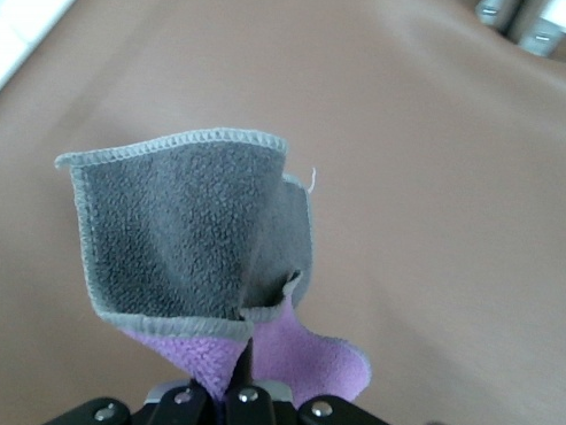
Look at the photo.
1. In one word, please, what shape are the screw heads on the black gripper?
Round
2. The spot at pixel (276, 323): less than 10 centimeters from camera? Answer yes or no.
no
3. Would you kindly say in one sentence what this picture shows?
It shows a black gripper holding a folded grey and purple cloth over a tan surface.
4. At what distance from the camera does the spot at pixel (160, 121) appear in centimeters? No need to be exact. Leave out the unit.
51
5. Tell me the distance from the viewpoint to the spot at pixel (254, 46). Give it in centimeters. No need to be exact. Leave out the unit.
51
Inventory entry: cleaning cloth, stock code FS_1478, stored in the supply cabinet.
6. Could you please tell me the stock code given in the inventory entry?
FS_1478
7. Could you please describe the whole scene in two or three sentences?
A black gripper at the bottom of the view is holding a folded, fuzzy cloth that is grey and purple with stitched grey edges. Behind it is a smooth tan surface with some soft wrinkles. A bright patch shows in the top left corner, and some metal parts are visible in the top right.
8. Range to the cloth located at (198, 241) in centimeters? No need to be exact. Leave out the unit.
17
